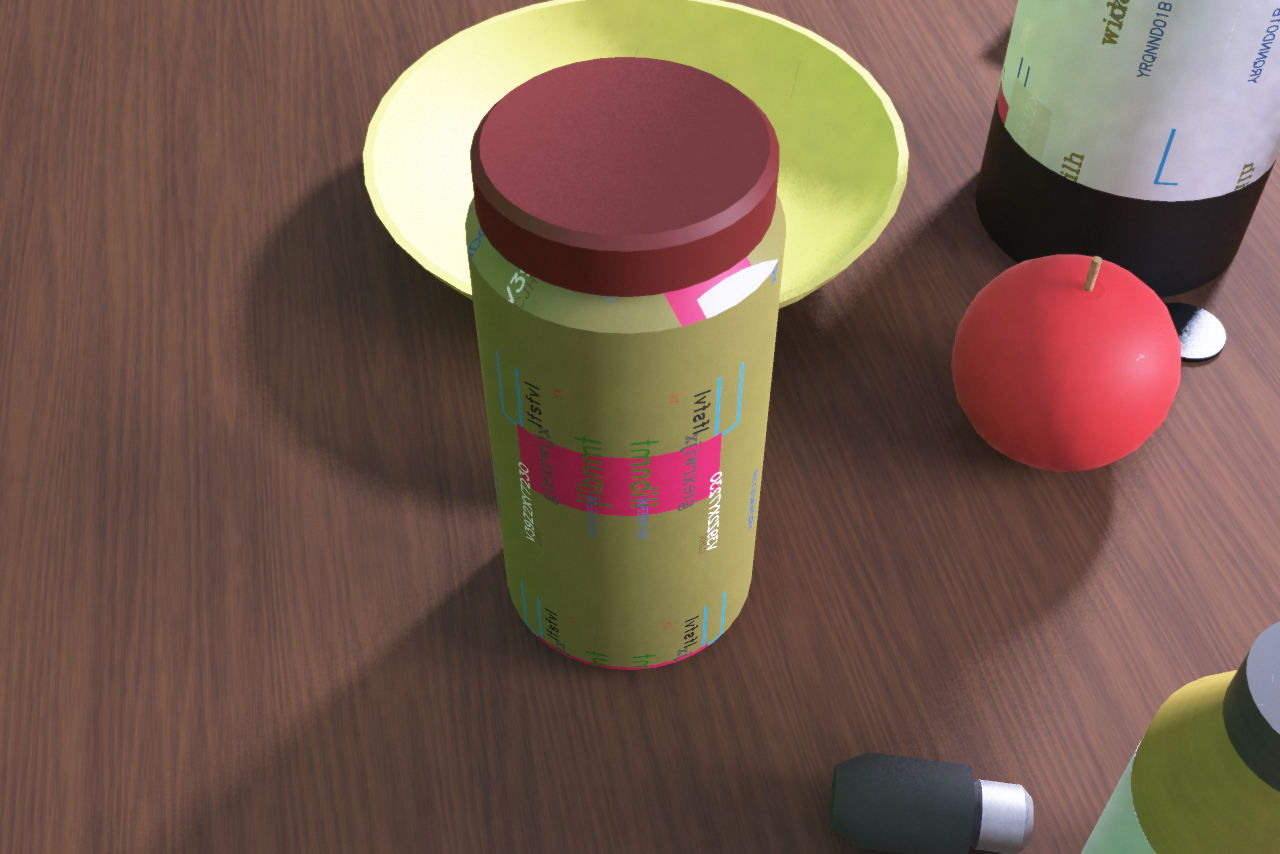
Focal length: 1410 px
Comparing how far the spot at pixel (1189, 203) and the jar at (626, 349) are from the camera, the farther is the spot at pixel (1189, 203).
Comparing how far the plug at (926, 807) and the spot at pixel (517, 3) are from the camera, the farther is the spot at pixel (517, 3).
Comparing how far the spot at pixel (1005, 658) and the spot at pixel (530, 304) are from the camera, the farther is the spot at pixel (1005, 658).
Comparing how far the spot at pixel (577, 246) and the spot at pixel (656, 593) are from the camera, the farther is the spot at pixel (656, 593).
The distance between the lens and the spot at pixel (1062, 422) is 37 centimeters.
